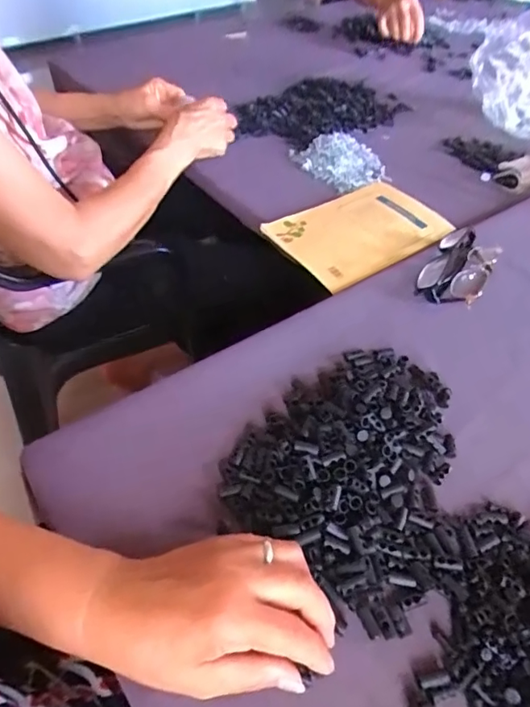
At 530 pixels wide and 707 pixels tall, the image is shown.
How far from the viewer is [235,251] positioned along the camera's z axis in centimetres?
70.7

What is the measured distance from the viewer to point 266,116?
869 mm

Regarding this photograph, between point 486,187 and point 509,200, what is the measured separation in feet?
0.132

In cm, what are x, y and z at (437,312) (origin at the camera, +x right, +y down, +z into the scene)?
(17.8, -4.3, 52.1)

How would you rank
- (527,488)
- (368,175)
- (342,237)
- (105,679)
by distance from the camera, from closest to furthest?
(105,679)
(527,488)
(342,237)
(368,175)

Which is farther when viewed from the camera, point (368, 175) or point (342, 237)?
point (368, 175)

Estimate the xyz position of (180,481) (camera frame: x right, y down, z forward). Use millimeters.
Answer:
(-63, 95, 375)

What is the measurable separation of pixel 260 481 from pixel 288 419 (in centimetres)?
5.6

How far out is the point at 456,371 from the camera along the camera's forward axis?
1.529 ft

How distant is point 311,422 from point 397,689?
177 mm

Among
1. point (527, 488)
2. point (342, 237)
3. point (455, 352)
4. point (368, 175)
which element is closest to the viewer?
point (527, 488)

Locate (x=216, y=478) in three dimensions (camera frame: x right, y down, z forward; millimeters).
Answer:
(-37, 94, 380)

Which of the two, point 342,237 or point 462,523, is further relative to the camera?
point 342,237

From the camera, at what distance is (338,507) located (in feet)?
1.162

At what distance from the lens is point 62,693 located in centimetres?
32.5

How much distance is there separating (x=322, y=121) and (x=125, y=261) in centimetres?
42.2

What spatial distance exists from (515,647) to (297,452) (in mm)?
179

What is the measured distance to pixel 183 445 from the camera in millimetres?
393

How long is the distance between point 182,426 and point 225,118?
0.525 metres

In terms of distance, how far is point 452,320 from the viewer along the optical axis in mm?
512

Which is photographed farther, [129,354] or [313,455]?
[129,354]

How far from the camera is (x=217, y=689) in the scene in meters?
0.274

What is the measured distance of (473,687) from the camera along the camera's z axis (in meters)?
0.298
